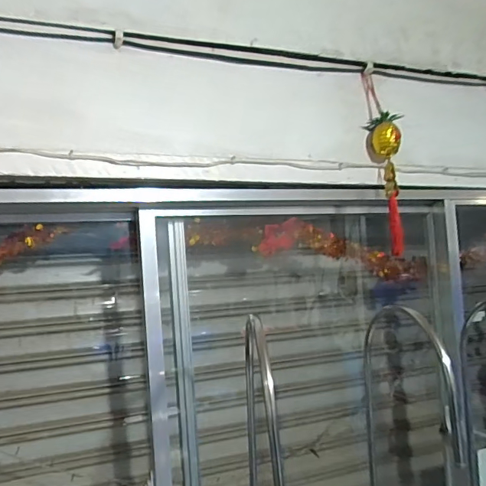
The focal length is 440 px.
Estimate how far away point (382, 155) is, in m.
0.926
